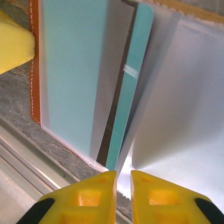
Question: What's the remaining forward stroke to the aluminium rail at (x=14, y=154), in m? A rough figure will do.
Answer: Around 0.10 metres.

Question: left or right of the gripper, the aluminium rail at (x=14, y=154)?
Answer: Left.

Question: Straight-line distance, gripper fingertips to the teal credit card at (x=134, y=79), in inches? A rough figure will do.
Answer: Around 2 inches.

